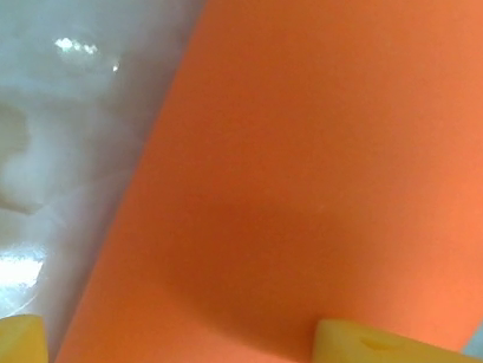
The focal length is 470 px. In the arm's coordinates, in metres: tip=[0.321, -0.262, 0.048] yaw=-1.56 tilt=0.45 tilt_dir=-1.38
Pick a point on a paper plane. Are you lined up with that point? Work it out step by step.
Paper plane: at (338, 142)
Where the gripper would land: (176, 333)
Error right in the image ≈ 0.027 m
Error up in the image ≈ 0.040 m
Image right, in the arm's axes = (cos(yaw), sin(yaw)) = (cos(-1.56), sin(-1.56)) = (0.011, -1.000)
Image up, in the arm's axes = (-sin(yaw), cos(yaw)) = (1.000, 0.011)
Move = error right × image right + error up × image up = 0.027 × (0.011, -1.000) + 0.040 × (1.000, 0.011) = (0.040, -0.027) m
Target = tip + move = (0.321, -0.262) + (0.040, -0.027) = (0.361, -0.289) m
Distance to move = √(0.040² + (-0.027)²) = 0.048 m
Lined up (within 0.02 m)? 0.048 ≥ 0.02, so no
